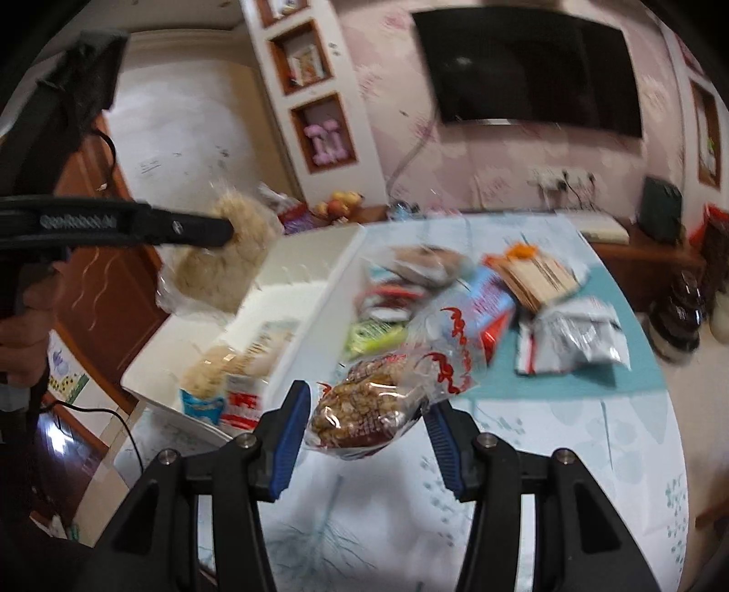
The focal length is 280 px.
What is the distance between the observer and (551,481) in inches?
2.19

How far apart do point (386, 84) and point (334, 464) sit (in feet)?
4.751

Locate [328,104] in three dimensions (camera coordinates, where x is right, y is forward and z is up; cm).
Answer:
(-18.7, 110.6, 104.8)

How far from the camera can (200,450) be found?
0.243 meters

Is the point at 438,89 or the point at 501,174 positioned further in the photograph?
the point at 501,174

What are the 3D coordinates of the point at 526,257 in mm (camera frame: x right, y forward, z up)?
(228, 342, 79)

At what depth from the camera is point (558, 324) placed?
0.211m

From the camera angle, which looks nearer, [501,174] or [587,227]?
[587,227]

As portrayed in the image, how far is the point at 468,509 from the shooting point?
15.1cm

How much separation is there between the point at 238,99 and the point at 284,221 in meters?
2.093

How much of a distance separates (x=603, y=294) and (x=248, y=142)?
2.872 meters

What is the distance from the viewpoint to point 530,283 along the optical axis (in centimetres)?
25.2

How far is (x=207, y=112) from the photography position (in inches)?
64.37

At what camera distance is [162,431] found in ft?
0.892

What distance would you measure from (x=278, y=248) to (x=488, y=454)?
0.433 m

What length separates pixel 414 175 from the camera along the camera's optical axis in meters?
1.269

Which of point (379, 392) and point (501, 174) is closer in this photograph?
point (379, 392)
